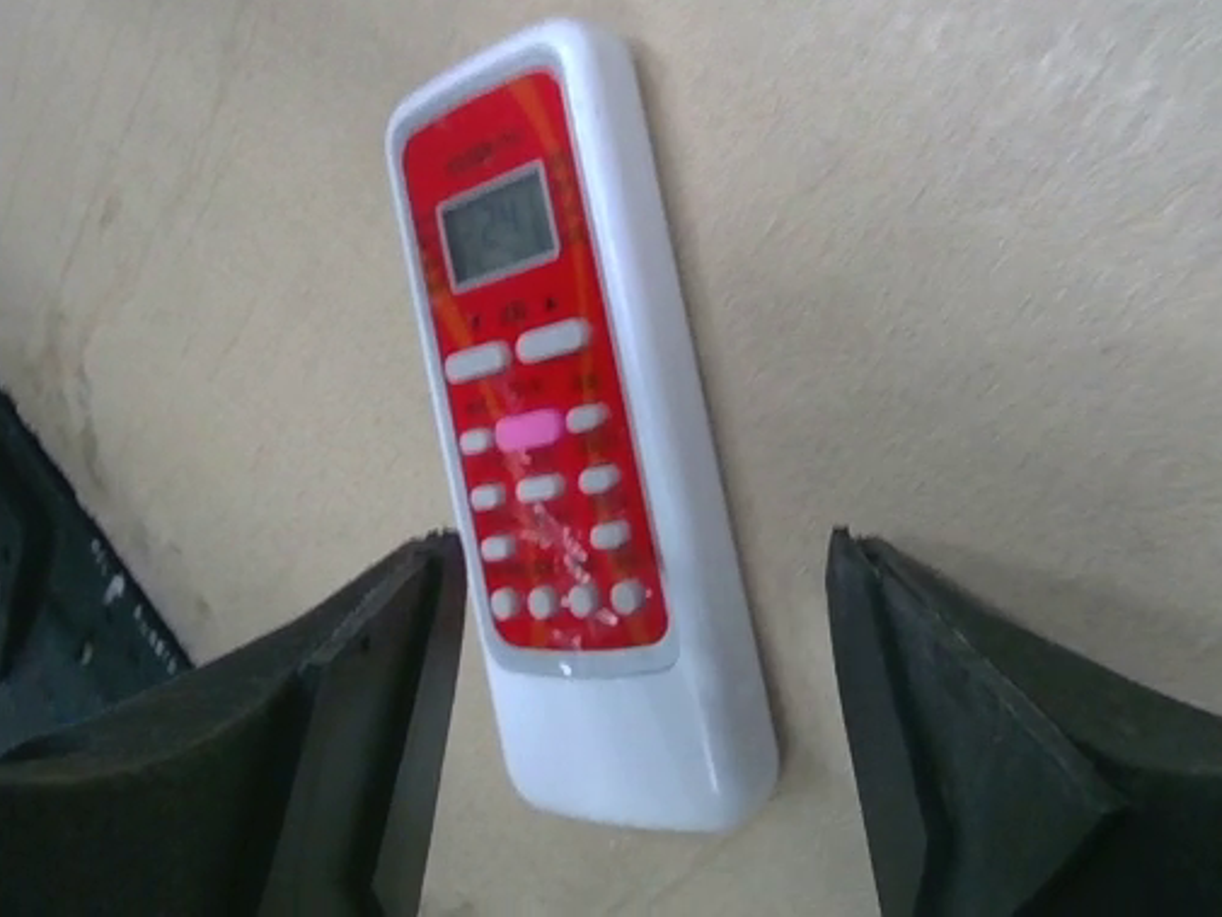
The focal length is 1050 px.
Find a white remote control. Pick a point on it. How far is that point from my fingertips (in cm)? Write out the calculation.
Where the fingertips would meet: pixel (647, 537), depth: about 14.8 cm
White remote control: pixel (608, 603), depth: about 16.9 cm
Ahead = object depth - fingertip depth = 16.9 - 14.8 = 2.1 cm
Right of the fingertips: about -0.7 cm
Down from the fingertips: about 1.4 cm
Distance = sqrt(ahead^2 + right^2 + down^2) = sqrt(2.1^2 + (-0.7)^2 + 1.4^2) = 2.6 cm
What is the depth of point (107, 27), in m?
0.292
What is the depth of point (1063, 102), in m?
0.136
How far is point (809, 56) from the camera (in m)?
0.158
